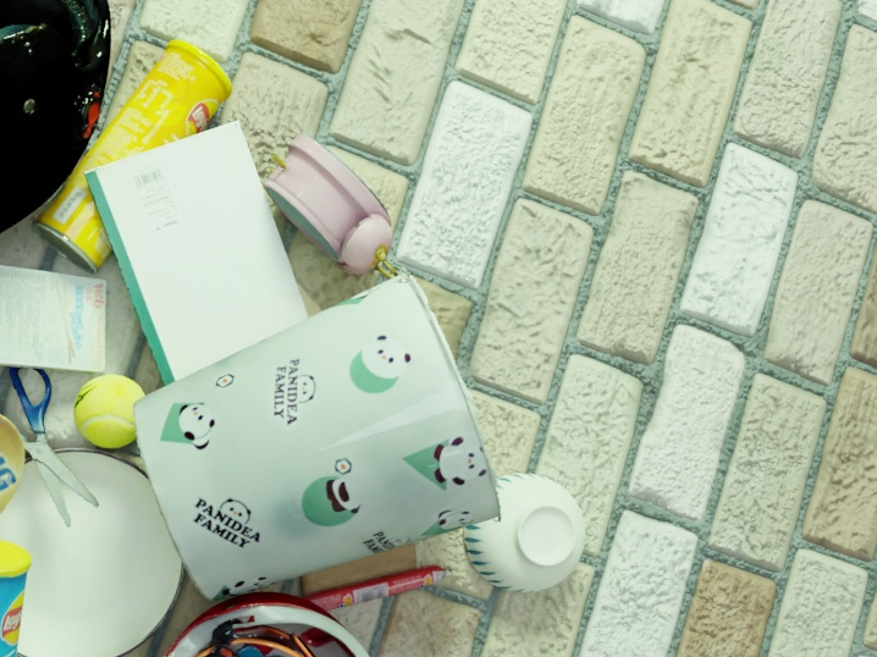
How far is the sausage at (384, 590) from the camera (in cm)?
104.1
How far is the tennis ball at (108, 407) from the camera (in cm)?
99.1
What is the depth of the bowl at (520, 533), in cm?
106.9
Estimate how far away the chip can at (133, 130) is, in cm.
100.1
